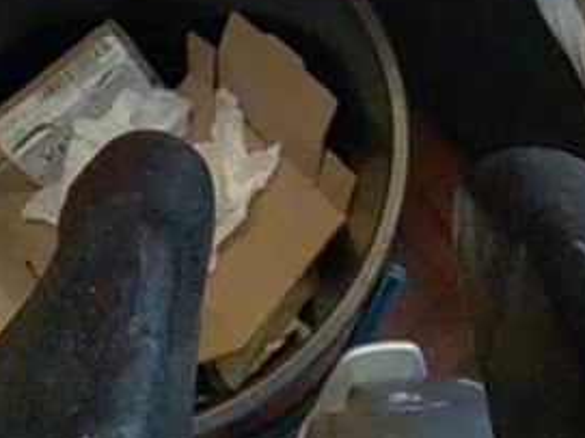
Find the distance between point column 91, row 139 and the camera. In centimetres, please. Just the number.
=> 52.5
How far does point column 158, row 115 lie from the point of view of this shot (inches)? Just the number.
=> 21.1
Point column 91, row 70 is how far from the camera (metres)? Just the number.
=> 0.527
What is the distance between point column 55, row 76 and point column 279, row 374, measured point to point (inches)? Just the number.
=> 10.4
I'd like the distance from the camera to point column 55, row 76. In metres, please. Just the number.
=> 0.528
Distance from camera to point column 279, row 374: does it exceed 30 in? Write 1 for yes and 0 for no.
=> 0
